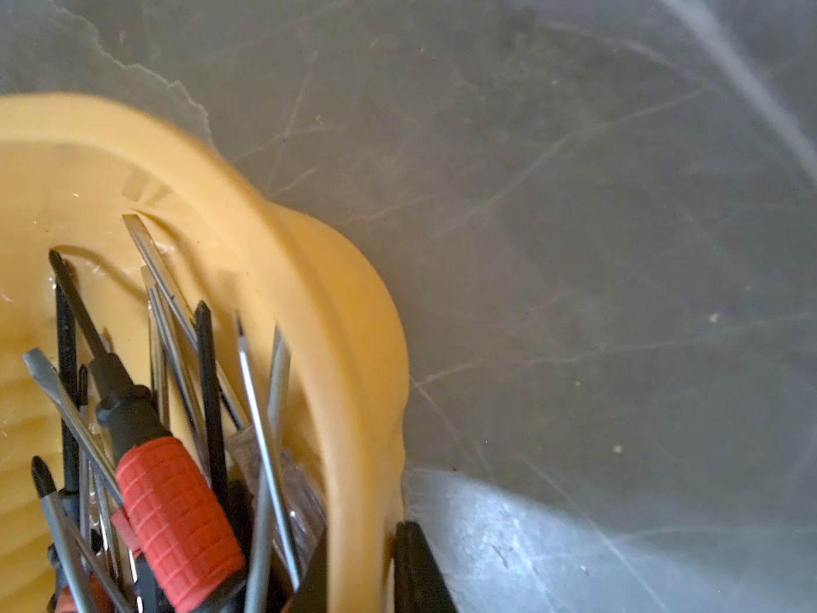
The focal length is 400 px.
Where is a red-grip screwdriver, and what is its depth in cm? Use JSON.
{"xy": [173, 510], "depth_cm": 11.0}
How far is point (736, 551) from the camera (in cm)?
9.2
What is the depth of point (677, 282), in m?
0.088
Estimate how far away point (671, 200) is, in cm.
8.7
